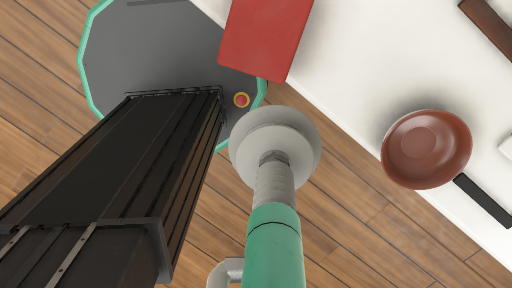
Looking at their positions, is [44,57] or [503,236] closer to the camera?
[503,236]

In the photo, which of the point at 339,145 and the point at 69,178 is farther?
the point at 339,145

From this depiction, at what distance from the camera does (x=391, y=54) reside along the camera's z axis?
0.48m

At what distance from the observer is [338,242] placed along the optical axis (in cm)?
166.5

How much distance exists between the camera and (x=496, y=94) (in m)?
0.49

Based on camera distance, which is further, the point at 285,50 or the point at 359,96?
the point at 359,96

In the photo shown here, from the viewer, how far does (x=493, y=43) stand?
460mm

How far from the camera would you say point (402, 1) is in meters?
0.45

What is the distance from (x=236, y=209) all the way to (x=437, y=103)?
1.21 metres

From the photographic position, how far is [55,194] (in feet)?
2.16

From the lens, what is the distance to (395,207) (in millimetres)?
1581

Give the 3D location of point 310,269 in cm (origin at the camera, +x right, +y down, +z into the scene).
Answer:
(23.8, 54.9, 173.1)

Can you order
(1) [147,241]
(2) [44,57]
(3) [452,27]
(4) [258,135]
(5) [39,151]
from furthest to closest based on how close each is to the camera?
(5) [39,151] → (2) [44,57] → (1) [147,241] → (3) [452,27] → (4) [258,135]

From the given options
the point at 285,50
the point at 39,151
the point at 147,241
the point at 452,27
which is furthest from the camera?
the point at 39,151

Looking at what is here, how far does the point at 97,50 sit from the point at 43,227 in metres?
0.69

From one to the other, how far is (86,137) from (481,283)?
1709 mm

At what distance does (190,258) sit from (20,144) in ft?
2.72

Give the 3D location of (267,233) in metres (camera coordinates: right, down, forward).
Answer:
(0.003, 0.026, 0.117)

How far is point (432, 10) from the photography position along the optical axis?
45.3cm

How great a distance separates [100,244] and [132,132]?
40.0 cm

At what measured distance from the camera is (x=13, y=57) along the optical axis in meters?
1.40

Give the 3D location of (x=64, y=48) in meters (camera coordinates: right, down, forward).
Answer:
(-0.667, -0.333, 1.379)

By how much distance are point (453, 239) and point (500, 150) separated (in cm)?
128.3
